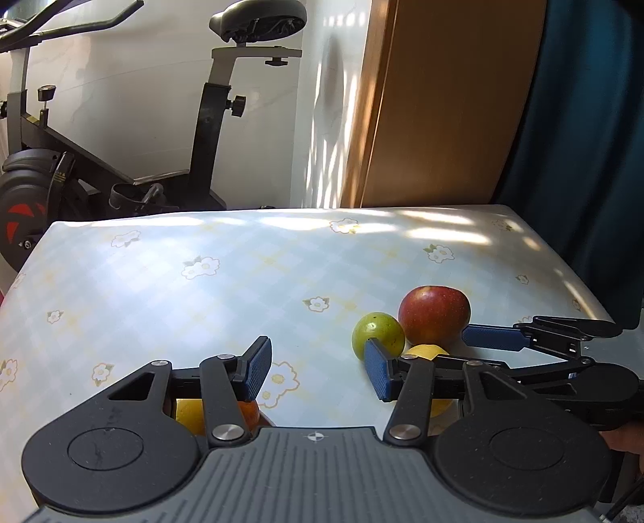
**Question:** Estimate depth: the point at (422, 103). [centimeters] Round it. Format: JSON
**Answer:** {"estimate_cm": 39}

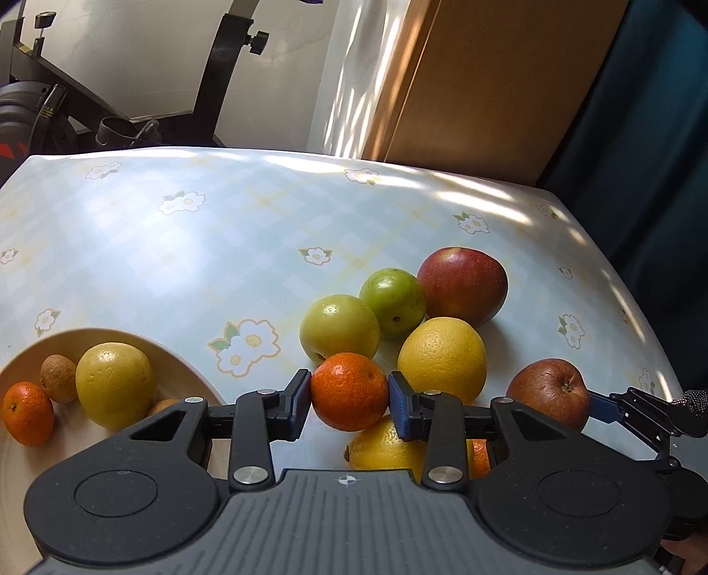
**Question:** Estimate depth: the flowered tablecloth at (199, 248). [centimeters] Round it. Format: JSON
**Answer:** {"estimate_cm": 24}

